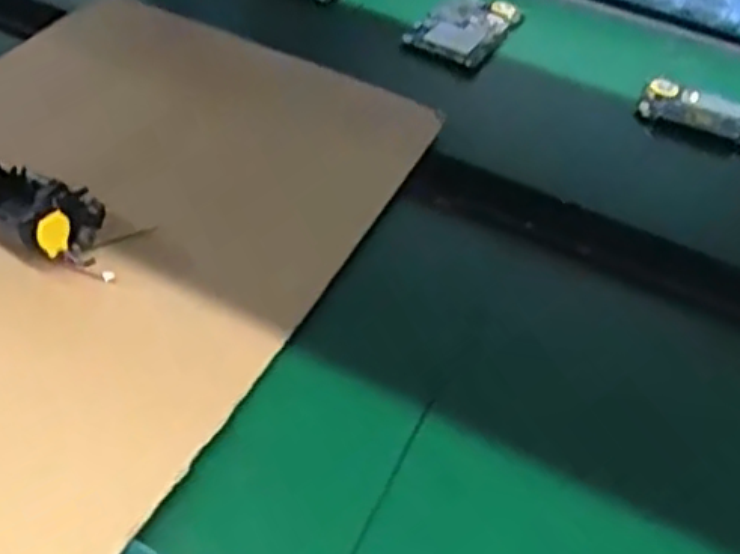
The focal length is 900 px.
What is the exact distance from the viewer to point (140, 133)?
0.565m

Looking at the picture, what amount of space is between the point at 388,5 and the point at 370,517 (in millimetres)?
483

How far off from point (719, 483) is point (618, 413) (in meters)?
0.075

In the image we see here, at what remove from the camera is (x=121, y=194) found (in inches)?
20.83

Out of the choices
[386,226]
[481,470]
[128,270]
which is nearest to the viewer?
[481,470]

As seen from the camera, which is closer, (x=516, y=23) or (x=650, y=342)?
(x=650, y=342)

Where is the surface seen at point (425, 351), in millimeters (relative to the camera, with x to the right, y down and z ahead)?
(30, 41, 517)

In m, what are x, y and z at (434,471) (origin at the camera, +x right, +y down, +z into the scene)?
(0.029, 0.091, 0.436)

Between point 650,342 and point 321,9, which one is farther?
point 321,9

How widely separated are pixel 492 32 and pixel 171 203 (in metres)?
0.345

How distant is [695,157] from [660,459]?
23.3cm

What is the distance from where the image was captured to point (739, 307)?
55.7 centimetres

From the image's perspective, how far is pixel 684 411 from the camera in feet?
1.857

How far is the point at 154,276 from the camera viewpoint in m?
0.489

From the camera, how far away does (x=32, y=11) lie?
0.711 meters

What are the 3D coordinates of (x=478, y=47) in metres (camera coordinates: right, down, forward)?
(0.086, -0.184, 0.724)

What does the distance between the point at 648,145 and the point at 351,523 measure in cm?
40.8

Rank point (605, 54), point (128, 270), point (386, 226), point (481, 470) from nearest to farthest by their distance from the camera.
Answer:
point (481, 470)
point (128, 270)
point (386, 226)
point (605, 54)

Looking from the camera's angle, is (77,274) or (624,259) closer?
(77,274)

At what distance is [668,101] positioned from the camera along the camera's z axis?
702 mm

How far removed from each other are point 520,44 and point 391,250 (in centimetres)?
29.1

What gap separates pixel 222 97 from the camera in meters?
0.555

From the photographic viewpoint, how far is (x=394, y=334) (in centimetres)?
51.0
